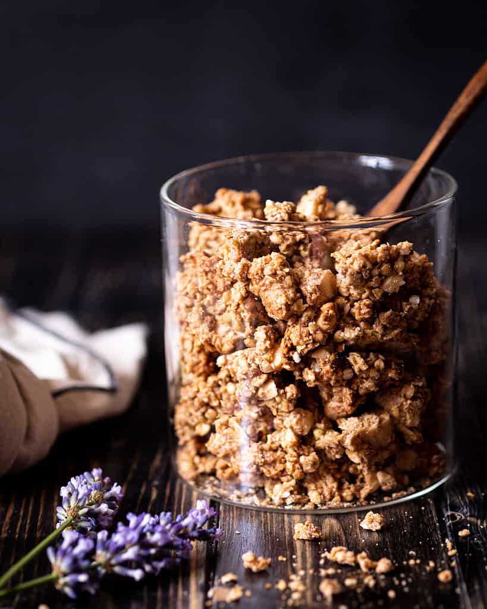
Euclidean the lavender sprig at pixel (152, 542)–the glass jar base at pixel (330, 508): 6.5 cm
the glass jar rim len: 9.6 cm
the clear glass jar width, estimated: 9.3 cm
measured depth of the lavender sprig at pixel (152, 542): 38.4 cm
